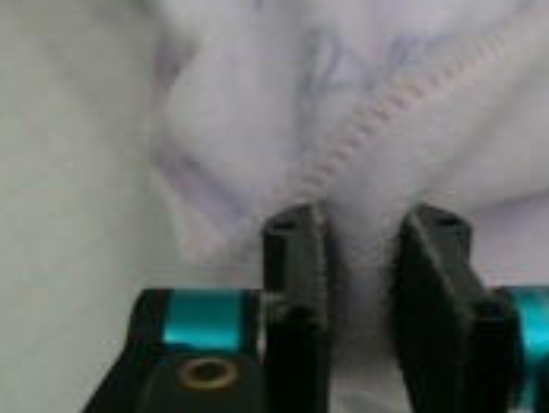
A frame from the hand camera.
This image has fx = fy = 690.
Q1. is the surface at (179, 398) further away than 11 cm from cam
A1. no

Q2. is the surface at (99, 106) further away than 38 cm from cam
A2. no

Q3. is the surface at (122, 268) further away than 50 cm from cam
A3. no

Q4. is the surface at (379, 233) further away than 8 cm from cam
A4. yes

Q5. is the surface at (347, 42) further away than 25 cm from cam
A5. no

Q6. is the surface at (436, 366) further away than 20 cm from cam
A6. no

